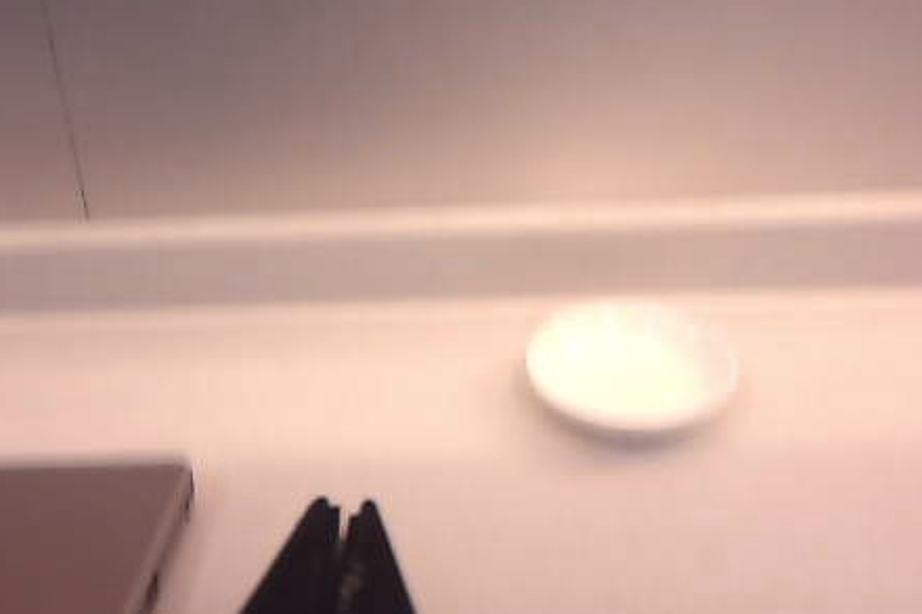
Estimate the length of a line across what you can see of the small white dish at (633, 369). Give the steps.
Real size ≈ 10.2 cm
Opposite edges: (524, 373), (736, 373)
Apparent size = 736 - 524 = 212 px
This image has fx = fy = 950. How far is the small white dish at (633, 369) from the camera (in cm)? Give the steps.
Depth = focal length * real size / apparent size = 950 * 10.2 / 212 = 45.7 cm
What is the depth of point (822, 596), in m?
0.358
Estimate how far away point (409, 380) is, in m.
0.504
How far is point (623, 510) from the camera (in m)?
0.406
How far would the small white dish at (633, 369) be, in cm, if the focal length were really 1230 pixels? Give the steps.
Depth = focal length * real size / apparent size = 1230 * 10.2 / 212 = 59.2 cm
